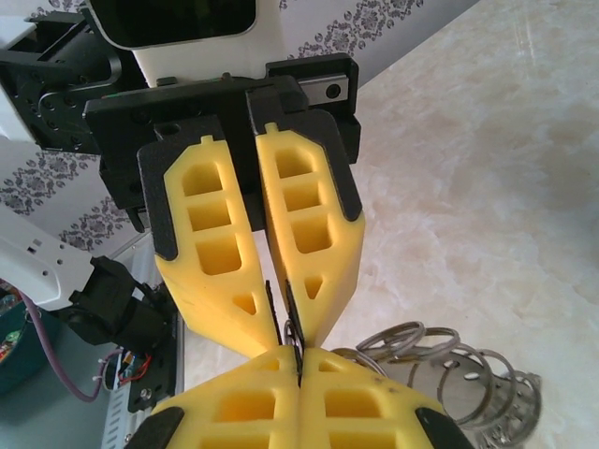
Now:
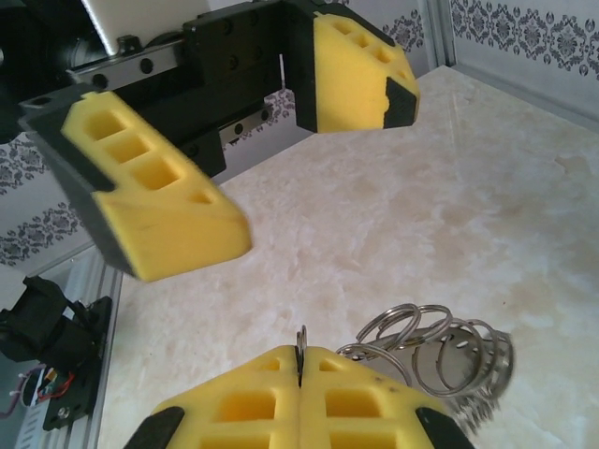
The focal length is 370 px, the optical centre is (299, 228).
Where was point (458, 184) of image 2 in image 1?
[562, 98]
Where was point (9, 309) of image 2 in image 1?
[80, 290]
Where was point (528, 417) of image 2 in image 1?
out of view
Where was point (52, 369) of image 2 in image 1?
[129, 353]
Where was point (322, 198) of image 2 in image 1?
[390, 144]
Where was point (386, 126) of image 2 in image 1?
moved
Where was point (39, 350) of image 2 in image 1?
[114, 332]
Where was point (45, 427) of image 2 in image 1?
[130, 410]
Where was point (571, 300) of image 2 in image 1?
out of view
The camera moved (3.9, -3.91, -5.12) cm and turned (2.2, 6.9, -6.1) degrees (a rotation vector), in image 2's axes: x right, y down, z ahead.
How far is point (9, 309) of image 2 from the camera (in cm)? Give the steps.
In image 1: (80, 290)
Lens distortion: small
With the camera's turn undone = (80, 290) rotated by (-2.2, -6.9, 6.1) degrees = (6, 282)
Parallax in y = 282 − 309 = -27 px
Pixels from centre = 282 − 228 = 54 px
Depth = (focal length × move down − pixels from centre × move ahead) / parallax = (370 × (-3.91) − 54 × (-5.12)) / (-27) = (-1446.7 − (-276.48)) / (-27) = -1170.22 / (-27) = 43.3 cm
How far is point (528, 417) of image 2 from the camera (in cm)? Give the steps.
In image 1: out of view, so can't triangulate
Depth ≈ 28.5 cm
